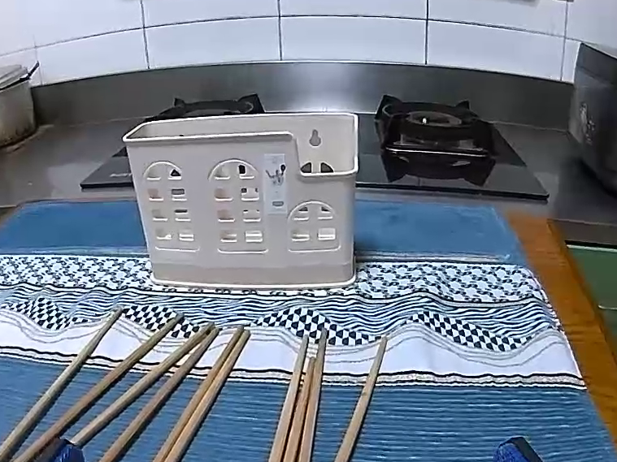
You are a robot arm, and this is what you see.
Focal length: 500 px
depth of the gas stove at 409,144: 82.1 centimetres
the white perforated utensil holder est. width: 18.7 centimetres
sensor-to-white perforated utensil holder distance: 40.4 centimetres
